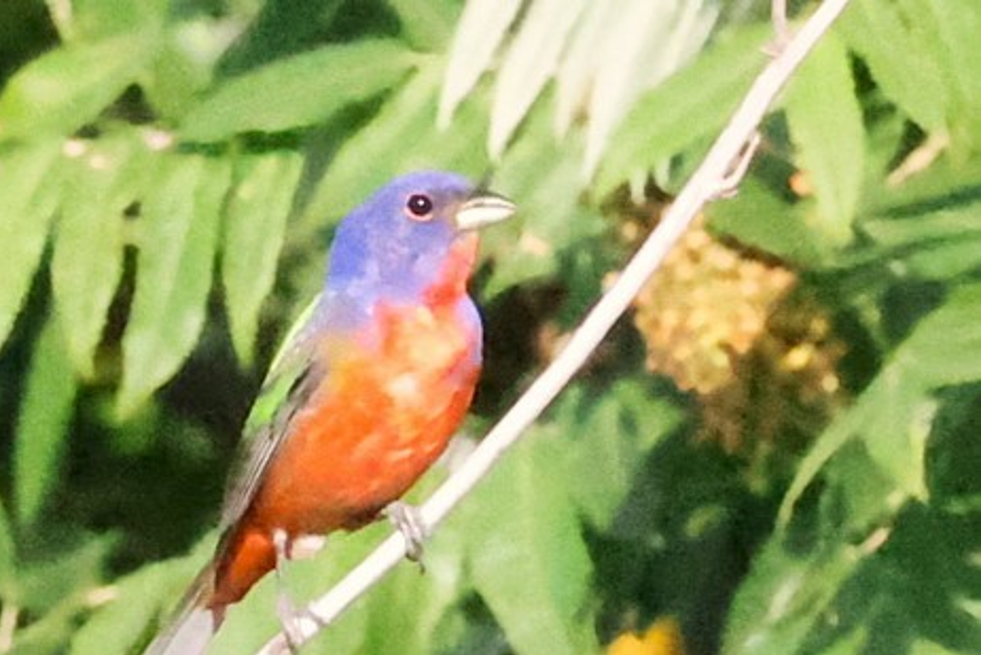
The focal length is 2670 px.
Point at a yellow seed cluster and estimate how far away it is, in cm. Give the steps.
Pixel: (740, 342)
Edges: (632, 229), (816, 427)
Apparent size = sqrt((816 - 632)^2 + (427 - 229)^2) = 270 px
Physical size ≈ 5.9 cm
Distance = focal length * physical size / apparent size = 2670 * 5.9 / 270 = 58.3 cm
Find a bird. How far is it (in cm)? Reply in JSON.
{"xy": [344, 401], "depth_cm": 53.9}
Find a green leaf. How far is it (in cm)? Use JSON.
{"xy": [537, 567], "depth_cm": 58.8}
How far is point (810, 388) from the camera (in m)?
0.606
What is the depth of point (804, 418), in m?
0.625
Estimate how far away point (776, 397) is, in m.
0.612
